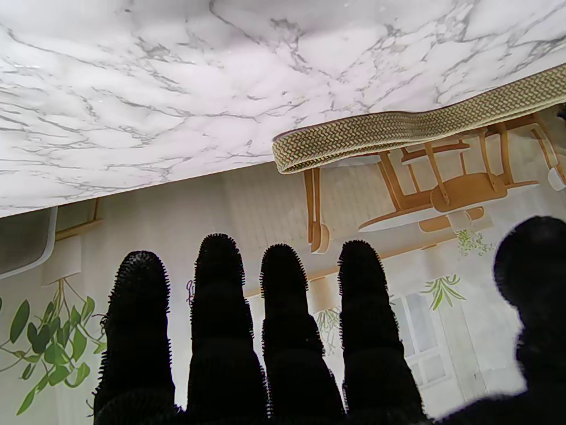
Query: At what distance from the camera does the point at <30, 54> appear?
Result: 14.1 cm
Query: Which is closer to the camera if you compare the point at <467, 262> and the point at <495, 40>?
Result: the point at <495, 40>
Query: The point at <28, 388> is how far from the point at <48, 108>?
Result: 44.8 cm
